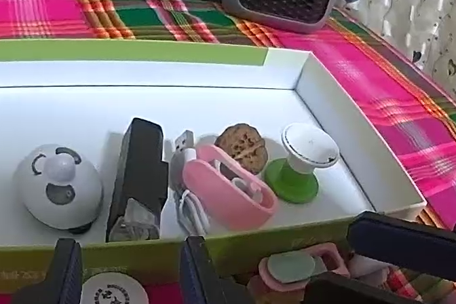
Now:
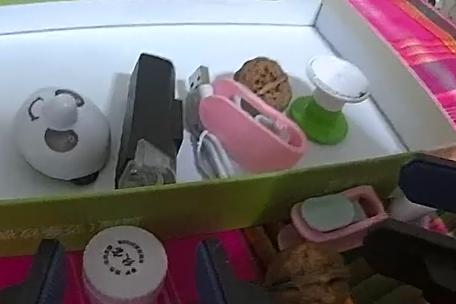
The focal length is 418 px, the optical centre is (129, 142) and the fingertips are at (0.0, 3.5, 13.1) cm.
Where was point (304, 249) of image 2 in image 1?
[266, 298]
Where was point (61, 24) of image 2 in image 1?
[61, 81]
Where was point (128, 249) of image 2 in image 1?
[116, 292]
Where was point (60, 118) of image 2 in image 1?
[59, 174]
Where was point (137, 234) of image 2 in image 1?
[124, 280]
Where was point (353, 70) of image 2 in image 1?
[324, 137]
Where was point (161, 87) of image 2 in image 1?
[150, 150]
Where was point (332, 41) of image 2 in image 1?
[310, 104]
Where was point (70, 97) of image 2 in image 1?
[69, 156]
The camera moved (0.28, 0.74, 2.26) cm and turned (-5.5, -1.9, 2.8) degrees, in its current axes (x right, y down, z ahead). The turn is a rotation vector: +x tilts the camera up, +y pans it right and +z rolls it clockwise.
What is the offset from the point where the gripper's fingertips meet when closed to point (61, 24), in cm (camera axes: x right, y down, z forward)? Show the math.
In image 1: (61, 81)
Lens distortion: too large to triangulate
Estimated depth ≈ 23.6 cm
Right of the camera ≈ -4.0 cm
Down from the camera ≈ -6.9 cm
Offset = (right, down, depth) − fingertips = (-4.0, -6.9, 23.6) − (0.0, 3.5, 13.1) = (-4.0, -10.4, 10.5) cm
Between the fingers? no
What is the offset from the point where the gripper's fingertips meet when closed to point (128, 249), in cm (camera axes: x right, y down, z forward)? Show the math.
In image 1: (116, 292)
Lens distortion: small
With the camera's turn undone = (116, 292) rotated by (5.5, 1.9, -2.8) degrees = (136, 248)
Disparity in x = 136 − 128 = 8 px, too small to triangulate
Estimated depth ≈ 12.9 cm
Right of the camera = (x − centre x) × depth / focal length = (128 − 129) × 12.9 / 418 = 0.0 cm
Down from the camera = (y − centre y) × depth / focal length = (249 − 142) × 12.9 / 418 = 3.3 cm
Offset = (right, down, depth) − fingertips = (0.0, 3.3, 12.9) − (0.0, 3.5, 13.1) = (0.0, -0.2, -0.2) cm
Between the fingers? yes
